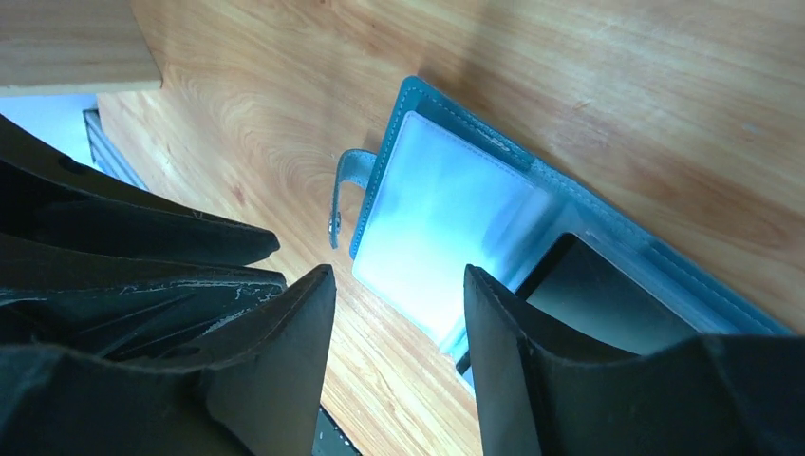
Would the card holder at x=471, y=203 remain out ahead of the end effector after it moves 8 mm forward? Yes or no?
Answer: yes
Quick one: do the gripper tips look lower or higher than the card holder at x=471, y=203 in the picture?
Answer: lower
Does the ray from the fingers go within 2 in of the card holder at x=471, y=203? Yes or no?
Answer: yes
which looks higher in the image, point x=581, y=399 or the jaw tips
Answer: the jaw tips
